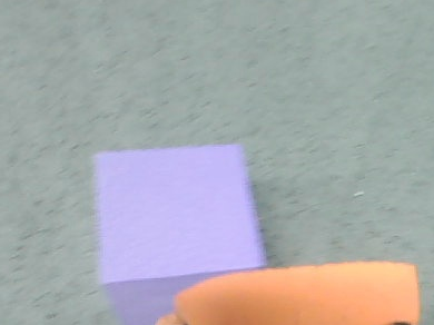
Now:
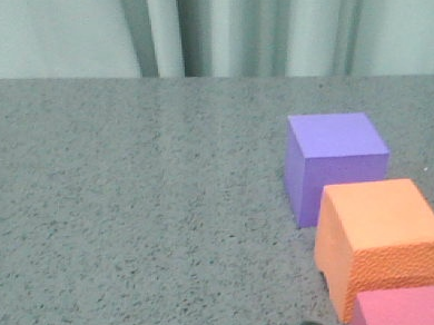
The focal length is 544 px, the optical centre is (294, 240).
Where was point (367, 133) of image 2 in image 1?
[236, 205]
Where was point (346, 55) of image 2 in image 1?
out of view
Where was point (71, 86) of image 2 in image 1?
out of view
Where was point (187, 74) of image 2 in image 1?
out of view
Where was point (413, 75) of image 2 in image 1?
out of view
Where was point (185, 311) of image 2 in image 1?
out of view
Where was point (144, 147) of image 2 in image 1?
out of view
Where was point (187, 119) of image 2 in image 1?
out of view
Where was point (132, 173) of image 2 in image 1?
out of view
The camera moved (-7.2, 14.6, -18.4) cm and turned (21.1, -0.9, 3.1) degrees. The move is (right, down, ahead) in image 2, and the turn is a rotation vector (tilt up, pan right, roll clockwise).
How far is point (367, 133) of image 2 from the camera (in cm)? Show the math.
Same point in image 1: (236, 205)
Lens distortion: small
Corrected for the turn = (236, 205) rotated by (-21.1, 0.9, -3.1) degrees = (246, 414)
Shift in y = 414 - 133 = 281 px
Pixels from centre = 414 - 240 = 174 px
Depth = (focal length · move down - pixels from centre · move ahead) / shift = (544 · 14.6 - 174 · (-18.4)) / 281 = (7942.4 - (-3201.6)) / 281 = 11144 / 281 = 39.7 cm
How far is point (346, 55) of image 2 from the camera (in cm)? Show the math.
Same point in image 1: out of view, so can't triangulate
Depth ≈ 64.7 cm
